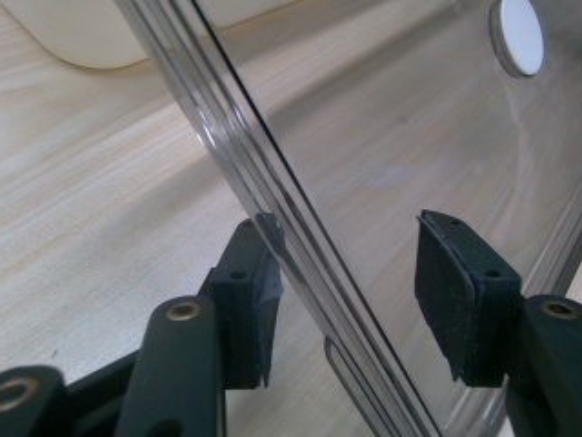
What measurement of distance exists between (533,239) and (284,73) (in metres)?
0.145

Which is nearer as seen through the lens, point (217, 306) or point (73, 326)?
point (217, 306)

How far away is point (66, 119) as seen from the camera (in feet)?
0.517

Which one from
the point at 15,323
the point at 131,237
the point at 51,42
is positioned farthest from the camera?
the point at 51,42

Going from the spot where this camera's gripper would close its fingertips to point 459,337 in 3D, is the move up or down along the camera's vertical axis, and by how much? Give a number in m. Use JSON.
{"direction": "down", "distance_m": 0.017}

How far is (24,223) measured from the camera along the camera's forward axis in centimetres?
13.4

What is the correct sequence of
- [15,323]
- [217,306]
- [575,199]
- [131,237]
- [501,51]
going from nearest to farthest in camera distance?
1. [217,306]
2. [15,323]
3. [131,237]
4. [575,199]
5. [501,51]

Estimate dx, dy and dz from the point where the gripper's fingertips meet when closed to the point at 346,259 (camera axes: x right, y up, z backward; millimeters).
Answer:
(6, -9, -40)

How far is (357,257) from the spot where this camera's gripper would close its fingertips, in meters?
0.044

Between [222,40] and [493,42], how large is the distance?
0.603ft

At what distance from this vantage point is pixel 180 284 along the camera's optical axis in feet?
0.442

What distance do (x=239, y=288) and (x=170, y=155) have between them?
0.101 m

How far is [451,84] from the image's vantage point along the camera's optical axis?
0.226 meters

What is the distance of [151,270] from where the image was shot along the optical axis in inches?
5.33

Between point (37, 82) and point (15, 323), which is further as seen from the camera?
point (37, 82)

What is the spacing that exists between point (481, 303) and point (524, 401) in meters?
0.017

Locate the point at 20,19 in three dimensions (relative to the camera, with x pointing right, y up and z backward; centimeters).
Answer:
(-11.0, 8.2, -16.5)

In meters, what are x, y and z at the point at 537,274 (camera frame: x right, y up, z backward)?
(0.111, -0.025, -0.171)

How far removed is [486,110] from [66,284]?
0.223 metres

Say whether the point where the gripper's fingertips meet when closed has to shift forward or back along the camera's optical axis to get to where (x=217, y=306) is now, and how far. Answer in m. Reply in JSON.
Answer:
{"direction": "back", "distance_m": 0.039}

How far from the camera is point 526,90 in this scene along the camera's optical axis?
0.242 m

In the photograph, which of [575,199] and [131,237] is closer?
[131,237]

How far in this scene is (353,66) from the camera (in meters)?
0.213

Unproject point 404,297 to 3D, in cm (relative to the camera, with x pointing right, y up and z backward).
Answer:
(4.4, -3.0, -14.9)

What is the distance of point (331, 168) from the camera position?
0.571 ft

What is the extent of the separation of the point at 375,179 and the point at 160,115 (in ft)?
0.317

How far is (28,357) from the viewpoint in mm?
116
